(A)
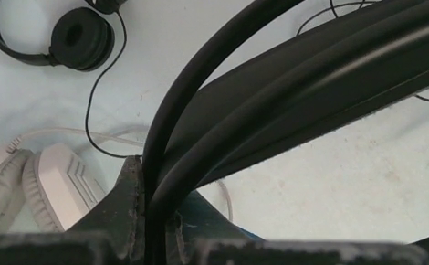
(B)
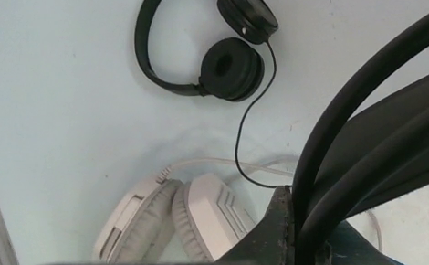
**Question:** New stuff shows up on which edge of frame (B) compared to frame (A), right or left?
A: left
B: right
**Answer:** A

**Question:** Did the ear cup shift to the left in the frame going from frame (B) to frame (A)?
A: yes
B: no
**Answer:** A

